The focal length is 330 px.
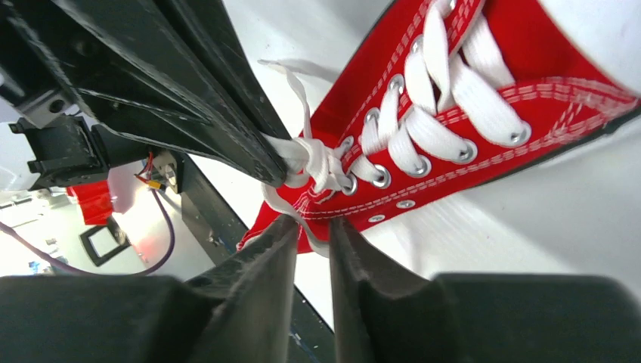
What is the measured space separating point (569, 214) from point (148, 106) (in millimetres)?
177

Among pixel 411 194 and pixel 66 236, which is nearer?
pixel 411 194

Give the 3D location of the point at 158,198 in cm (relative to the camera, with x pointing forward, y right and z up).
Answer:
(54.7, -26.9, -3.1)

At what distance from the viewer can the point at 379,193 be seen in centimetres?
13.9

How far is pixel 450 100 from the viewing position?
112mm

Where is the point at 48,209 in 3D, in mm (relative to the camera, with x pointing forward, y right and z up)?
(2520, -2105, -232)

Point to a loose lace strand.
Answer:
(298, 218)

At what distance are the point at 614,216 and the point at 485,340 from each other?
13.8 centimetres

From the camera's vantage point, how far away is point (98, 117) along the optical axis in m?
0.133

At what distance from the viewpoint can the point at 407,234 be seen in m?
0.201

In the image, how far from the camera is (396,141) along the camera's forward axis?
12.6 centimetres

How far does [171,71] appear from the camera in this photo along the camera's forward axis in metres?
0.102

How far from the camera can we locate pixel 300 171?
136mm

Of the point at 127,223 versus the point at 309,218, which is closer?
the point at 309,218

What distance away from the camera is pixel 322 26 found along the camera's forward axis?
0.642 feet

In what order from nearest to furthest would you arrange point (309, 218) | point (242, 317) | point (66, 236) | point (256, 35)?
1. point (242, 317)
2. point (309, 218)
3. point (256, 35)
4. point (66, 236)

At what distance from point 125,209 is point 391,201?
86.8 centimetres

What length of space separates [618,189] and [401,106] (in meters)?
0.088
